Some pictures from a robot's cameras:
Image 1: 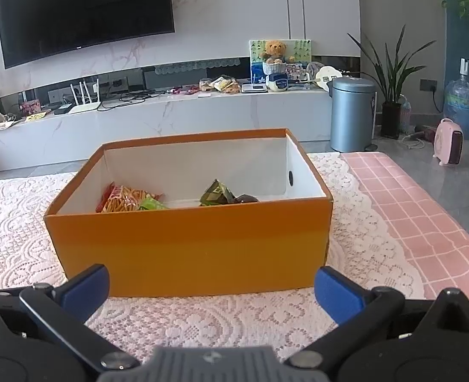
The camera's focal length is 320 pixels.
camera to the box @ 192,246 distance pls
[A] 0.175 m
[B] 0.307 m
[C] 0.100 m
[B]
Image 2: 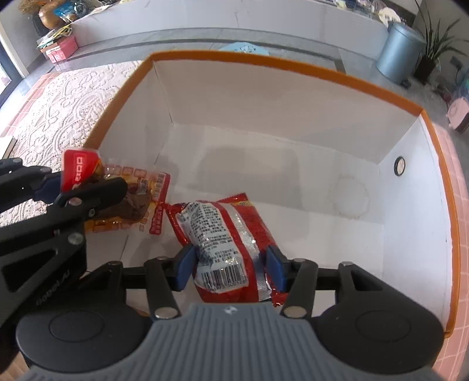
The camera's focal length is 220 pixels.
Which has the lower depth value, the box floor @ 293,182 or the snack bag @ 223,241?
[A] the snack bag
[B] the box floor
[A]
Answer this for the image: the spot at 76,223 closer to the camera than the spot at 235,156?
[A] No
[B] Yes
[B]
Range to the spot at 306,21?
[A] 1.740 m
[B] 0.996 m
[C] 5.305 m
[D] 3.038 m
[B]
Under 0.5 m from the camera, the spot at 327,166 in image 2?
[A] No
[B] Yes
[B]
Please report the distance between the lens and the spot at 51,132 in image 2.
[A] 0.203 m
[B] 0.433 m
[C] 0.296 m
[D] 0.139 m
[C]
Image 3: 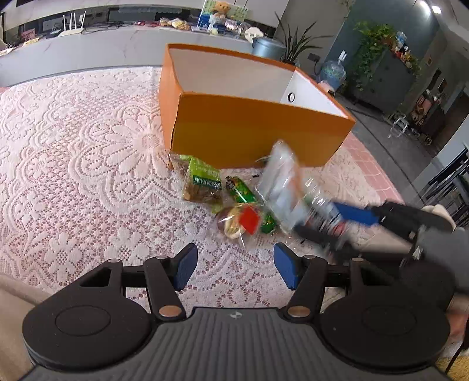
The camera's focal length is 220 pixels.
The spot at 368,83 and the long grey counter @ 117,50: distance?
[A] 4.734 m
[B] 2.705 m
[B]
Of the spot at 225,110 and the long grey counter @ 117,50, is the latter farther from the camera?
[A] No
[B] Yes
[B]
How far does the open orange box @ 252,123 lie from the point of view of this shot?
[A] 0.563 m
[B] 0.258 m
[B]
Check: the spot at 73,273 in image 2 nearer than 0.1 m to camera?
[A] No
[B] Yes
[B]
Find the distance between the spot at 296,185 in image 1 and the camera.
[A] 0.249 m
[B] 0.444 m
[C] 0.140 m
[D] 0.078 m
[B]
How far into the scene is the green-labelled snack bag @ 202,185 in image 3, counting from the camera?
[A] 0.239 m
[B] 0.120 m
[A]
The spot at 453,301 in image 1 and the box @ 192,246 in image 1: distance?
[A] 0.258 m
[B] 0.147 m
[A]
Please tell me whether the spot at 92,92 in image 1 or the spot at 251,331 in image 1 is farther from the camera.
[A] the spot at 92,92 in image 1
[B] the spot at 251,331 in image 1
[A]
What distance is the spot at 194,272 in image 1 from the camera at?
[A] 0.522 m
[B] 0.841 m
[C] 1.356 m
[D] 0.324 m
[D]
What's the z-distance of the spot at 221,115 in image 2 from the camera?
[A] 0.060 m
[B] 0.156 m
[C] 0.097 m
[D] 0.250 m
[D]
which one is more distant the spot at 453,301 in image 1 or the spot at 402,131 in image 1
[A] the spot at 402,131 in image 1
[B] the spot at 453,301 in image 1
[A]
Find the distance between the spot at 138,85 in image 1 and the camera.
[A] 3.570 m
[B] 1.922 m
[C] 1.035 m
[B]
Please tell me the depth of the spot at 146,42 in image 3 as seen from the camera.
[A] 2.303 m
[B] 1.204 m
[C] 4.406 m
[B]
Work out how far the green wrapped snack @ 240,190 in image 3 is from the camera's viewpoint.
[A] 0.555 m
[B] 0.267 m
[B]
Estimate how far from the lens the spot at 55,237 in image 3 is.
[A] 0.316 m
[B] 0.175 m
[B]
